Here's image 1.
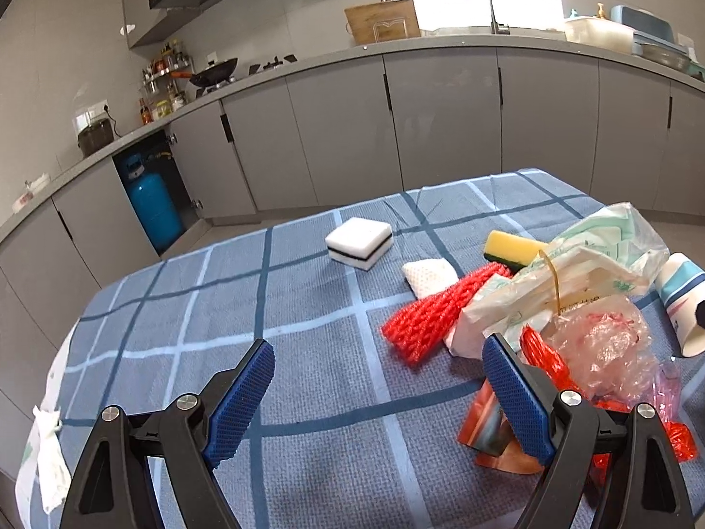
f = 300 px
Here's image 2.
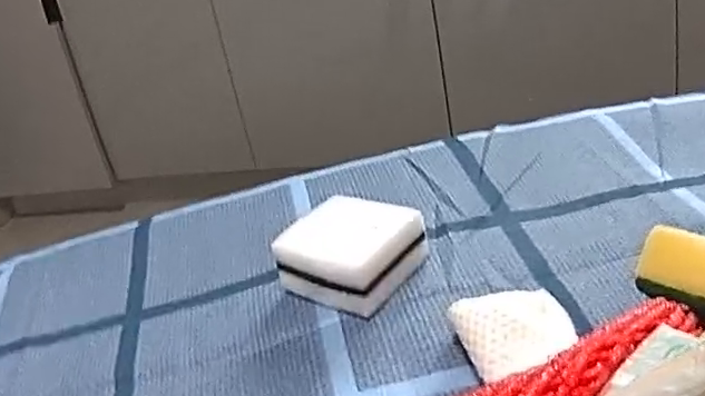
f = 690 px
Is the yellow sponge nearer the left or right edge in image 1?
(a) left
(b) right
(b) right
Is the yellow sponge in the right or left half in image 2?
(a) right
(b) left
(a) right
